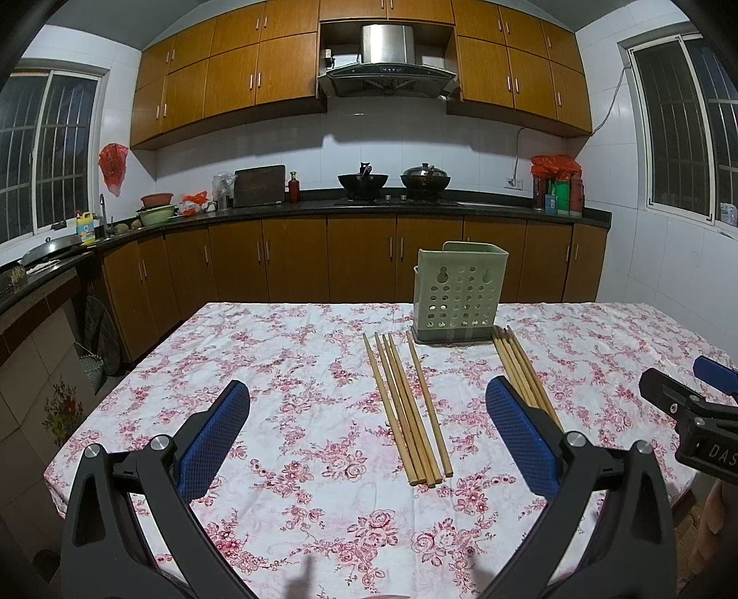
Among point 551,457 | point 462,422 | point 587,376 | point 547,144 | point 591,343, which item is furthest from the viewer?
point 547,144

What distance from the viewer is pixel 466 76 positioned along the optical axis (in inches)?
51.64

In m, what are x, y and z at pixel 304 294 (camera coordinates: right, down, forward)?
(-0.373, -0.030, 1.635)

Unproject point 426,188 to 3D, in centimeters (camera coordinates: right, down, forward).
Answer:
(35.2, -67.2, 160.8)

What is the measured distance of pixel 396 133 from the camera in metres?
1.792

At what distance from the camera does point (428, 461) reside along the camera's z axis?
0.219 metres

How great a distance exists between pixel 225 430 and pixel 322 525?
14.1 centimetres

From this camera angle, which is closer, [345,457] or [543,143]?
[345,457]

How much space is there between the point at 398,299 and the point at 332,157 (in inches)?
44.40

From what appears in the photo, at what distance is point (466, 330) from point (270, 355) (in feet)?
0.957

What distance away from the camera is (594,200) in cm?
154.0

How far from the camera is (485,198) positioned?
76.20 inches

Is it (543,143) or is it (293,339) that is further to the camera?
(543,143)

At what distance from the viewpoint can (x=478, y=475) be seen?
200 mm

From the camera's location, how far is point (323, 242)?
1.521 metres

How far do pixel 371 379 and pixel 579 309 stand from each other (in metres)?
0.526

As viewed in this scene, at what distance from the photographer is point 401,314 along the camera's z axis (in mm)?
515

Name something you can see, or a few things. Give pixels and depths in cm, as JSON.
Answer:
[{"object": "dark counter", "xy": [322, 208], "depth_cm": 146.6}, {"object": "table", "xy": [286, 350], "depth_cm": 39.2}, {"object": "pale green perforated utensil holder", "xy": [456, 293], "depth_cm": 38.9}]
